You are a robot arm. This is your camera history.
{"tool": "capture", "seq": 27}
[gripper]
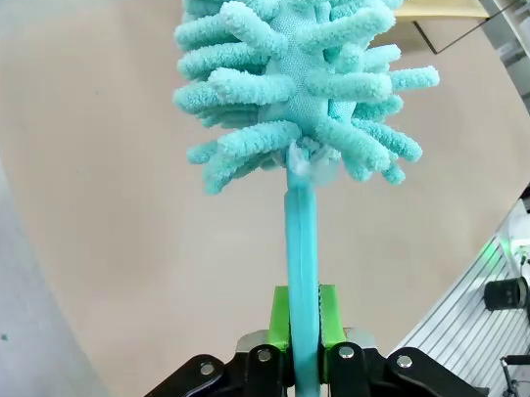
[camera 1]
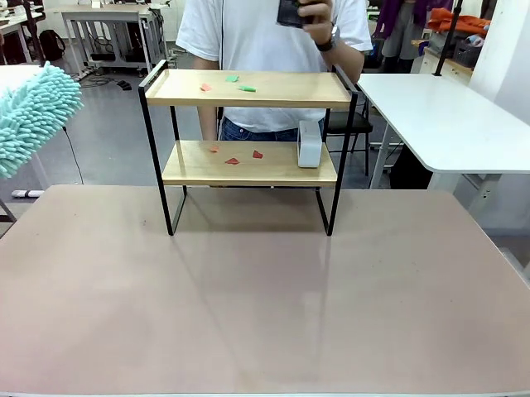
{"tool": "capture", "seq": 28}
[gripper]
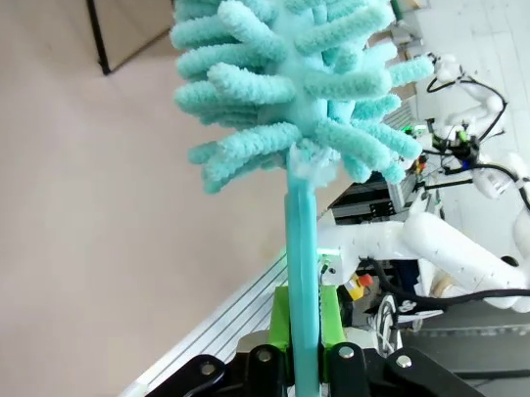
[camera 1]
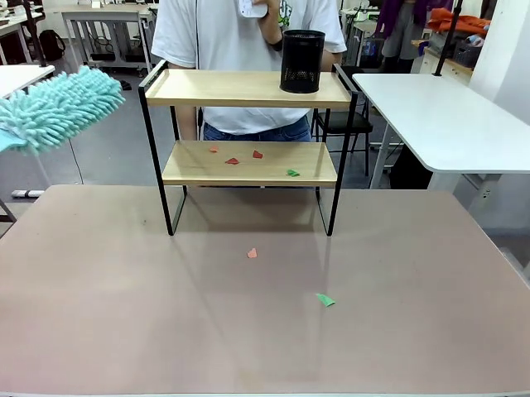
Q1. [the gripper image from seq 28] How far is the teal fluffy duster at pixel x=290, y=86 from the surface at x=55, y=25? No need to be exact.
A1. Approximately 42 cm

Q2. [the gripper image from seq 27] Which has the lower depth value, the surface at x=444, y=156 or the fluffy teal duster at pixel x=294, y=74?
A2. The fluffy teal duster at pixel x=294, y=74

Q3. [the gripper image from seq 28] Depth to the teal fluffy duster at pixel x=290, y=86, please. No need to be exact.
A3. Approximately 11 cm

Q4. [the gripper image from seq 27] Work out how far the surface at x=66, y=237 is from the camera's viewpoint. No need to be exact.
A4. Approximately 31 cm

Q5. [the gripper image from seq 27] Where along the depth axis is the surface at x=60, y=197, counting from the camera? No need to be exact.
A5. Approximately 32 cm

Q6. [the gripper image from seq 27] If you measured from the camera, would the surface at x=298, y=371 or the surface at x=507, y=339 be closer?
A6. The surface at x=298, y=371

